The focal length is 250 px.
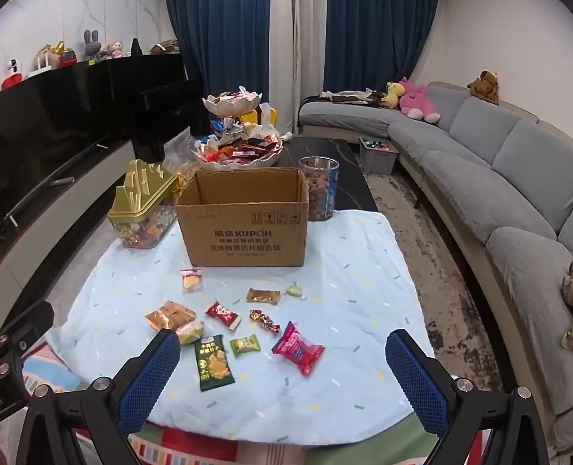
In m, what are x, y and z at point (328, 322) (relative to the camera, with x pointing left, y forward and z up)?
(-0.071, 0.399, -0.150)

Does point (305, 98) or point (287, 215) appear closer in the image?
point (287, 215)

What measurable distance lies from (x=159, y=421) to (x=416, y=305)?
485 mm

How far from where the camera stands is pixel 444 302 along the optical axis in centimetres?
89.4

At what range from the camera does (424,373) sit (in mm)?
68

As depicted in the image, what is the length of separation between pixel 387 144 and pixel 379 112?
1.069 feet

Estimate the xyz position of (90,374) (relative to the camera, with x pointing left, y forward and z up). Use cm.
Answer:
(34.4, 28.3, -23.8)

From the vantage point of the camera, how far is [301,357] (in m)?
0.324

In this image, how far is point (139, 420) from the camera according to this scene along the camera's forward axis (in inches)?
2.21

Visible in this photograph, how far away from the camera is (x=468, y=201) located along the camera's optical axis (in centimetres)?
83.6

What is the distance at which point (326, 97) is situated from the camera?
2104 mm

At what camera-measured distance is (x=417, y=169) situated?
1408mm

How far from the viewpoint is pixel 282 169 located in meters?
0.527

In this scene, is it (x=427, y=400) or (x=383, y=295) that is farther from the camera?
(x=383, y=295)

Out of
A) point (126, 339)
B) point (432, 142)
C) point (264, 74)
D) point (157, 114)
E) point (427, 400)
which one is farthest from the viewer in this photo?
point (264, 74)

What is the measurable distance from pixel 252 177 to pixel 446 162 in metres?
1.072

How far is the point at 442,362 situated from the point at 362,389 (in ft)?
2.104
